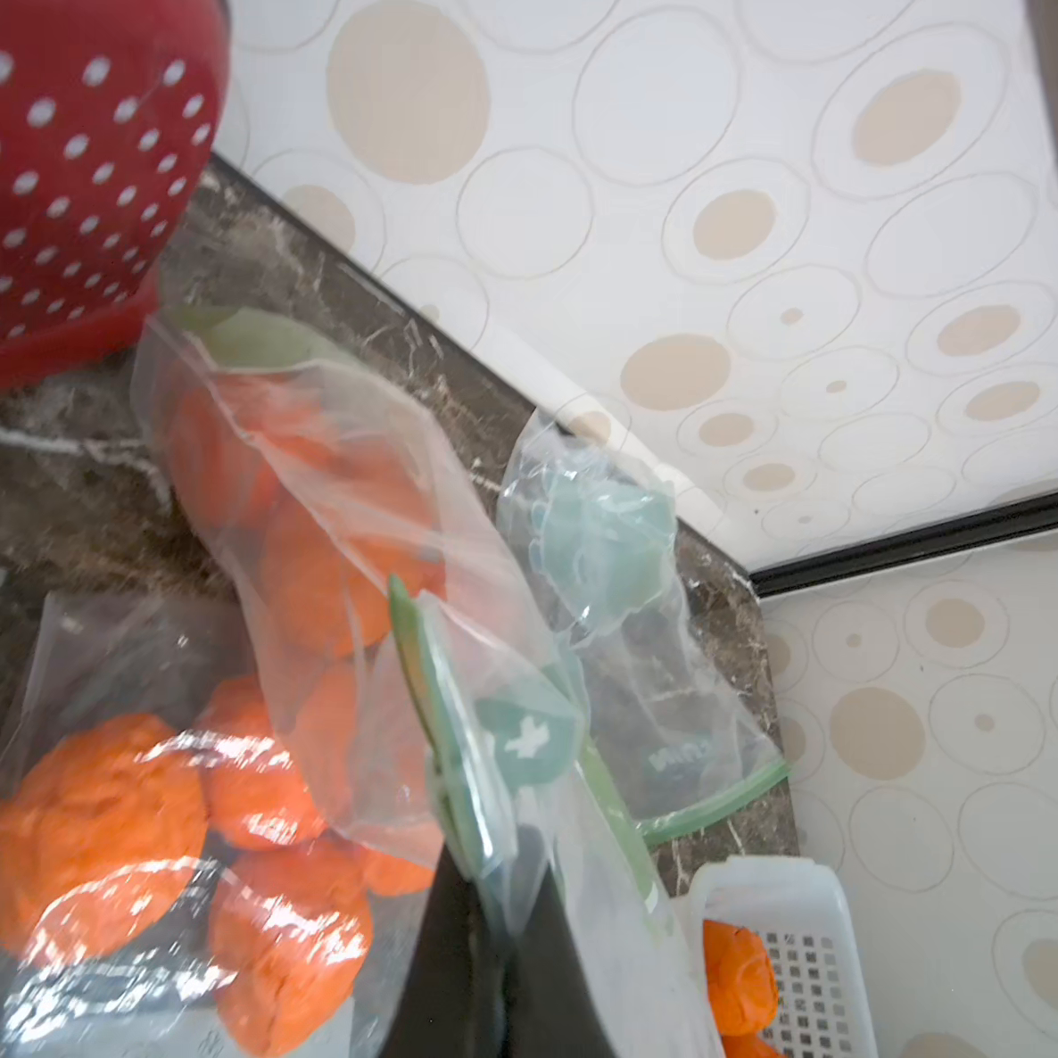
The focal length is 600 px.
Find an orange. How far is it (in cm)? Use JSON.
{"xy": [95, 840], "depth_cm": 19.4}
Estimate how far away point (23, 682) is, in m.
0.239
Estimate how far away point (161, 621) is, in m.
0.282
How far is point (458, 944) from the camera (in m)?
0.071
